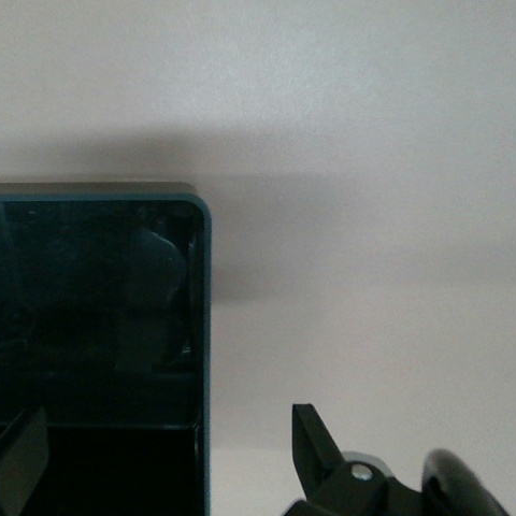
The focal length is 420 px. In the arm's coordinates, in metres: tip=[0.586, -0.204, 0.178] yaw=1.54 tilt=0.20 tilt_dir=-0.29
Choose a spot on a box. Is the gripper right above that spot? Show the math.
Box: at (4, 298)
Going straight down, the gripper lands at: (192, 269)
Offset right in the picture ≈ -0.155 m
Offset up in the picture ≈ -0.027 m
Picture right, in the arm's axes = (cos(yaw), sin(yaw)) = (cos(1.54), sin(1.54)) = (0.031, 1.000)
Picture up, in the arm's axes = (-sin(yaw), cos(yaw)) = (-1.000, 0.031)
Move = offset right × picture right + offset up × picture up = -0.155 × (0.031, 1.000) + (-0.027) × (-1.000, 0.031) = (0.022, -0.156) m
New position = tip + move = (0.586, -0.204) + (0.022, -0.156) = (0.608, -0.360) m
Length of the move = √(0.022² + (-0.156)²) = 0.158 m
Lined up (within 0.02 m)? 0.158 ≥ 0.02, so no
